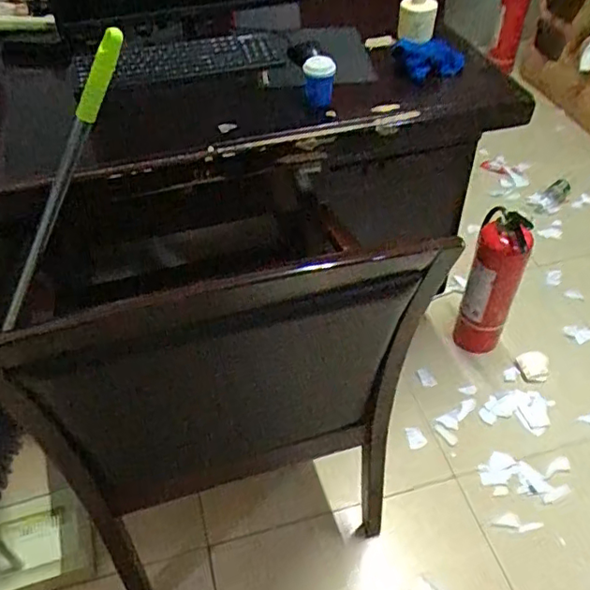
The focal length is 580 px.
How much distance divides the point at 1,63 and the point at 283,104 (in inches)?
26.24

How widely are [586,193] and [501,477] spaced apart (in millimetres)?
1093

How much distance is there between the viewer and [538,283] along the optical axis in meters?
1.72

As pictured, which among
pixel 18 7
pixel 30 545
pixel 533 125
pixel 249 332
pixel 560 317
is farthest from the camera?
pixel 533 125

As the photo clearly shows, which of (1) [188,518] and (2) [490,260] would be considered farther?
(2) [490,260]

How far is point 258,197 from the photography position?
112.8 centimetres

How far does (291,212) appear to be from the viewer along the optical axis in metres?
1.21

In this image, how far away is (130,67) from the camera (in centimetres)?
119.1

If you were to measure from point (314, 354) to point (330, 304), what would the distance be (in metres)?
0.12

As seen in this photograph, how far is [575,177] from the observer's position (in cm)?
207.4

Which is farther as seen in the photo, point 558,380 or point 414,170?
point 558,380

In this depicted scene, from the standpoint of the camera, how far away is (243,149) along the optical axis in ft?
3.31

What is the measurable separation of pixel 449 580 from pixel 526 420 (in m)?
0.45

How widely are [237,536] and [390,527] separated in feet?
1.08

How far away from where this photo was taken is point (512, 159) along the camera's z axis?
2.15m

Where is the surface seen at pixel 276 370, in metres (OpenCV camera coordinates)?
(-0.025, 0.103, 0.786)

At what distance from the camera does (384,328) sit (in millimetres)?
781

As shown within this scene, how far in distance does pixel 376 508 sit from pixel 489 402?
0.42 metres

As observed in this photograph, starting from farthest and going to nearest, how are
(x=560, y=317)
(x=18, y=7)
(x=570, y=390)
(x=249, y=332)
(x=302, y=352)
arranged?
(x=560, y=317)
(x=570, y=390)
(x=18, y=7)
(x=302, y=352)
(x=249, y=332)

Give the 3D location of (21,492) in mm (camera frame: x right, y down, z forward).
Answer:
(-623, 448, 1312)

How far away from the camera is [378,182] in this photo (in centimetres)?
121.0

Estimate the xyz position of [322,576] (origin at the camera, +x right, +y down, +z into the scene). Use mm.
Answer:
(57, 583, 1196)

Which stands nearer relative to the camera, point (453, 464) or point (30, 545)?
point (30, 545)
